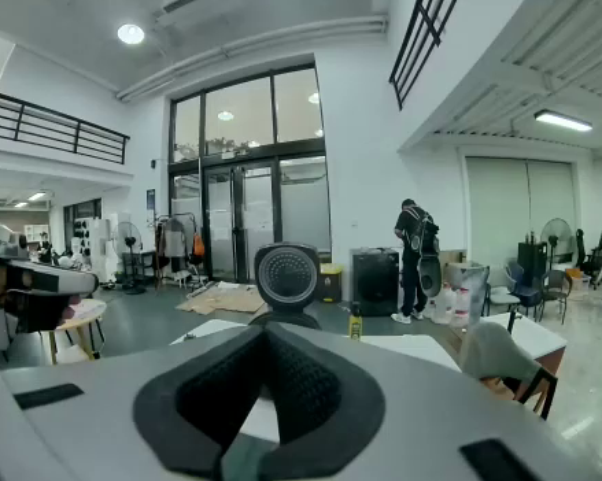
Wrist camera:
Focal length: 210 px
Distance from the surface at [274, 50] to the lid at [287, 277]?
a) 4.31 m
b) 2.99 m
a
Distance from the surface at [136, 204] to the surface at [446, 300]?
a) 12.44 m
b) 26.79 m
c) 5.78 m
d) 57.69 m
c
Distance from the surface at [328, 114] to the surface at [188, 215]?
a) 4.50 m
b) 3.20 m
b
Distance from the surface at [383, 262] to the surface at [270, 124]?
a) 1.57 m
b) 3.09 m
b
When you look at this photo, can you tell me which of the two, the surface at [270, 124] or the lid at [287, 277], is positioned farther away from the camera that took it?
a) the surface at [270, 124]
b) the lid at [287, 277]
a
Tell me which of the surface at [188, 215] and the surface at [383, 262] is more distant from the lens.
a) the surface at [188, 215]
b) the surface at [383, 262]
a
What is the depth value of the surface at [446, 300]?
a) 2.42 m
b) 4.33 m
a
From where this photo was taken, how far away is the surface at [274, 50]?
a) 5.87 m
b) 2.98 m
b
